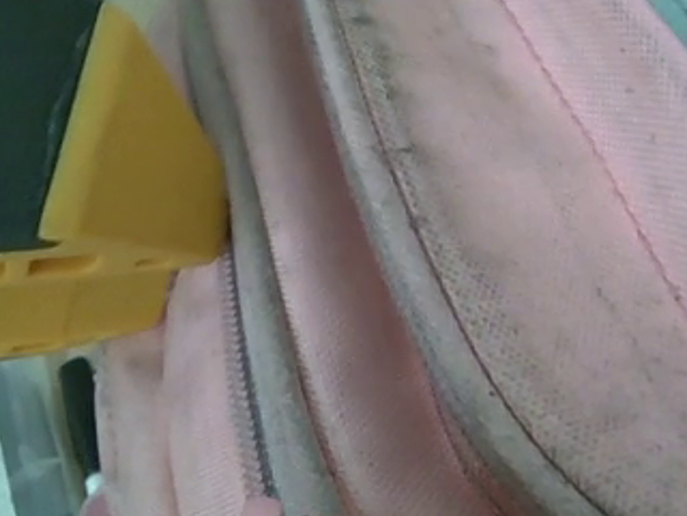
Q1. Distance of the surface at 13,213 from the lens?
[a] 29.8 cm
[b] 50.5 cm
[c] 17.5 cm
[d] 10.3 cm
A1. d

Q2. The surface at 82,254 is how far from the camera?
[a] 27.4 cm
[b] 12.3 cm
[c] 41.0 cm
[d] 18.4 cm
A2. b

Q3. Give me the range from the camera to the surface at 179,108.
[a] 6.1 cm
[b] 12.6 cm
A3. b

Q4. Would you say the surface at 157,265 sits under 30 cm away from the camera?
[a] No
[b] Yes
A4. b

